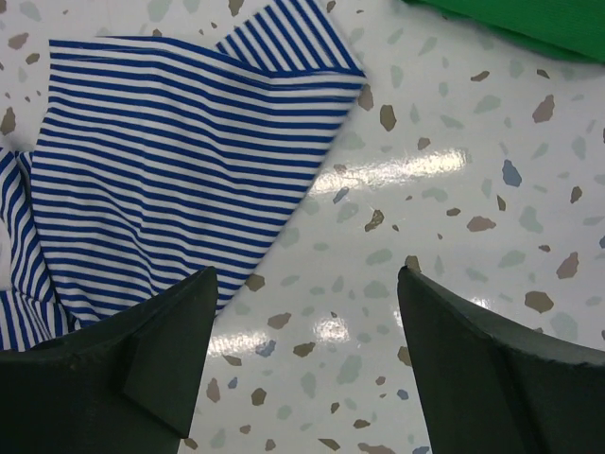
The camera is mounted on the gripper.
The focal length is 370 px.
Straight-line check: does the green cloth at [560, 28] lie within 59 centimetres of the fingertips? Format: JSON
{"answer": true}
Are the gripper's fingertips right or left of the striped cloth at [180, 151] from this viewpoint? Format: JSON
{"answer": "right"}
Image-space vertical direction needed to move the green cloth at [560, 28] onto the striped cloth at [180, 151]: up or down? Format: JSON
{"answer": "down"}
